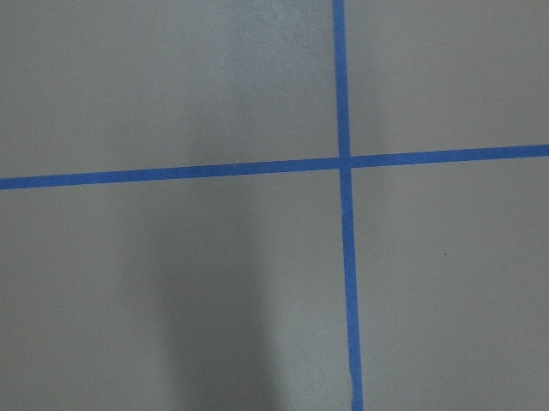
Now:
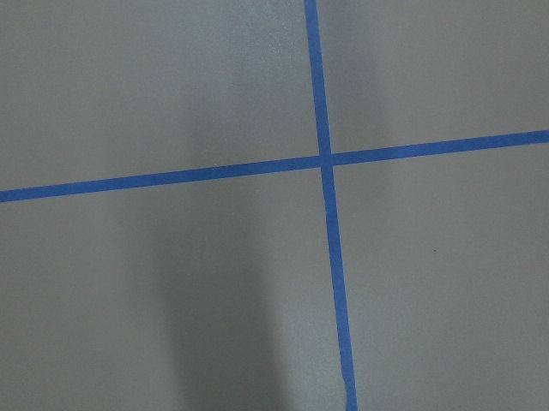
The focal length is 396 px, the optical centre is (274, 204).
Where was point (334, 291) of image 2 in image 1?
[346, 289]
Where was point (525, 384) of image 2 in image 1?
[525, 388]
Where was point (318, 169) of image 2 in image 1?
[337, 170]
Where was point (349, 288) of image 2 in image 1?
[361, 287]
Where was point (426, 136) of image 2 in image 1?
[442, 144]
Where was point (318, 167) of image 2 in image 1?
[337, 168]
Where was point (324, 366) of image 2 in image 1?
[333, 361]
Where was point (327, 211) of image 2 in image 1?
[343, 212]
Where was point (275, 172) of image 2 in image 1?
[295, 171]
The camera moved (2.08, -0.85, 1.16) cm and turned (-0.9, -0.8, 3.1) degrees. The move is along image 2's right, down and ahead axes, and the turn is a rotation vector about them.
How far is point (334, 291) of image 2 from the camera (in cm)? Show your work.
Match in image 1: (346, 289)
Lens distortion: small
Corrected for the turn = (346, 289) rotated by (0.9, 0.8, -3.1) degrees = (356, 279)
Parallax in x = 356 - 334 = 22 px
Pixels from centre = 356 - 274 = 82 px
Depth = (focal length * move right - pixels from centre * move ahead) / parallax = (396 * 2.08 - 82 * 1.16) / 22 = (823.68 - 95.12) / 22 = 728.56 / 22 = 33.1 cm
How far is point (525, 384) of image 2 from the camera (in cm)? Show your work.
Match in image 1: (525, 388)
Lens distortion: small
Corrected for the turn = (525, 388) rotated by (0.9, 0.8, -3.1) degrees = (541, 368)
Parallax in x = 541 - 525 = 16 px
Pixels from centre = 541 - 274 = 267 px
Depth = (focal length * move right - pixels from centre * move ahead) / parallax = (396 * 2.08 - 267 * 1.16) / 16 = (823.68 - 309.72) / 16 = 513.96 / 16 = 32.1 cm
